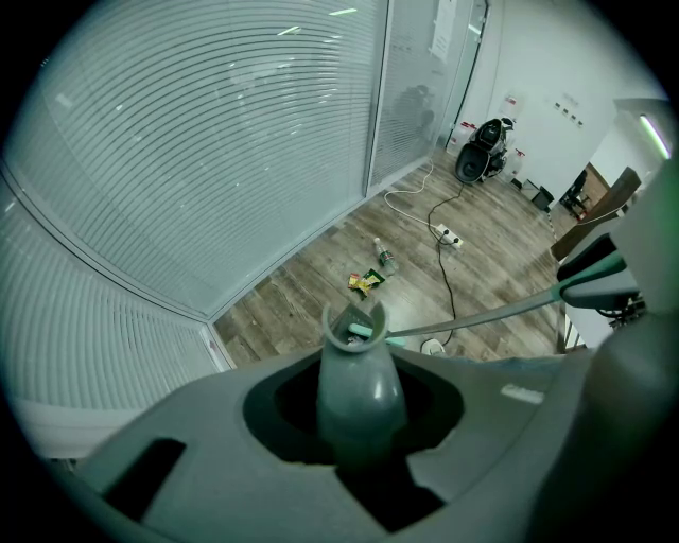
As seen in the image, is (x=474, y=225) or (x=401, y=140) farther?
(x=474, y=225)

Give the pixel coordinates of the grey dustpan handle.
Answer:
(486, 315)

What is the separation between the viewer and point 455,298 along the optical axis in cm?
75.9

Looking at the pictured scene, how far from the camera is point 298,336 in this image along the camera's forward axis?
2.182 feet

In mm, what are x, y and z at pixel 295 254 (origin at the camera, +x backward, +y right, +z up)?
(-874, -264, 91)

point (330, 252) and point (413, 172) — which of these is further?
point (413, 172)

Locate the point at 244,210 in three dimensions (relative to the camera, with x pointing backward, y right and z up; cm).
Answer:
(-52.2, -36.5, 22.3)

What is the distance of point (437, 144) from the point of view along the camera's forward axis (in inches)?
71.96

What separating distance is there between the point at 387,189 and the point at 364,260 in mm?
732

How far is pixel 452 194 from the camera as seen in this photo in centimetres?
122.4

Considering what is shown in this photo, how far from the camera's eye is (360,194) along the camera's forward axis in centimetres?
105.4

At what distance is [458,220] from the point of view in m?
1.058

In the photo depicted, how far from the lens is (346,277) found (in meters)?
0.810

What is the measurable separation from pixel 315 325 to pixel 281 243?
445mm

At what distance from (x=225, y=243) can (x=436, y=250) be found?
110.3 cm

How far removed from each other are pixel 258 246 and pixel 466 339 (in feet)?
3.663

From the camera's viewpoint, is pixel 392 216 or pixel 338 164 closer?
pixel 338 164

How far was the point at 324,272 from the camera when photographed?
32.39 inches
